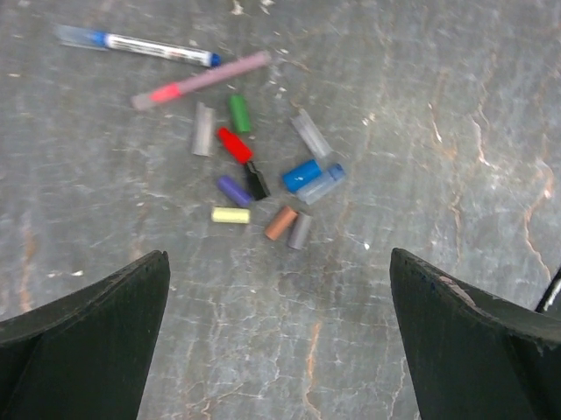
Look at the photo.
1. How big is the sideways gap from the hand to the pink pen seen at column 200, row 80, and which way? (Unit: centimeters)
For the pink pen seen at column 200, row 80: 6.4 cm to the left.
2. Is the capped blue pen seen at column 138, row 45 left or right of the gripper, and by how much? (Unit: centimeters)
Estimate: 11.4 cm to the left.
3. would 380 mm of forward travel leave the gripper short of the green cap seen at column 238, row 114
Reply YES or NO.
NO
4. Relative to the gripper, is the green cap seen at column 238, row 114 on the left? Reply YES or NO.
YES
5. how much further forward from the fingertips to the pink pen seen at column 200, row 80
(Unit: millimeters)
The pink pen seen at column 200, row 80 is 199 mm ahead.
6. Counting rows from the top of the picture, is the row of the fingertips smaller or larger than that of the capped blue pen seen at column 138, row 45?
The row number is larger for the fingertips.
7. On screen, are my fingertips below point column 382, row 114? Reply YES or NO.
YES.
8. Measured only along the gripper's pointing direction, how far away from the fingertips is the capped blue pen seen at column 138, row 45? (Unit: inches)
8.7 in or so.
